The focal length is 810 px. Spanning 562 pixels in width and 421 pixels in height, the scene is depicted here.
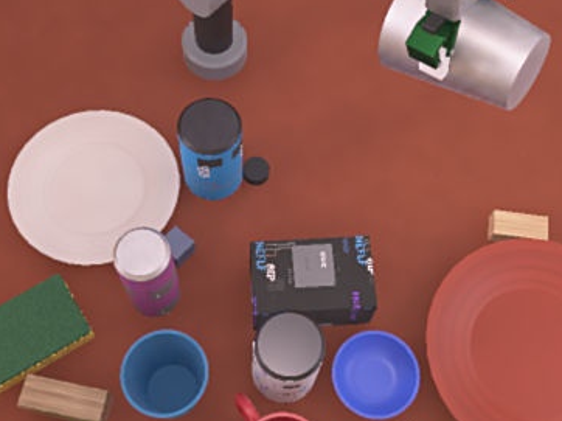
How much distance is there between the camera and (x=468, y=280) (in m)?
0.879

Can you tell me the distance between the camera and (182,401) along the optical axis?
2.722 ft

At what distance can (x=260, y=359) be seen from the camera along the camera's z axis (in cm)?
73.2

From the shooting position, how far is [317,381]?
2.778 feet

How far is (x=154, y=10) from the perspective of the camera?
3.336 ft

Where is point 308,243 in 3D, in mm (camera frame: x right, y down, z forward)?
(28, 33, 835)

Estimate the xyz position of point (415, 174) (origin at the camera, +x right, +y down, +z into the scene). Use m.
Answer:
(0.157, -0.042, 0.943)

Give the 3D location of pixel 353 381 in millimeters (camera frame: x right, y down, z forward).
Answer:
(75, 177, 844)

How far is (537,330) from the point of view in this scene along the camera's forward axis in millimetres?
873

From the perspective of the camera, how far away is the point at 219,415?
2.722ft

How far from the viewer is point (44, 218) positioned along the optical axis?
89.5 centimetres

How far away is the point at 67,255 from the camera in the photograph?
2.868 ft
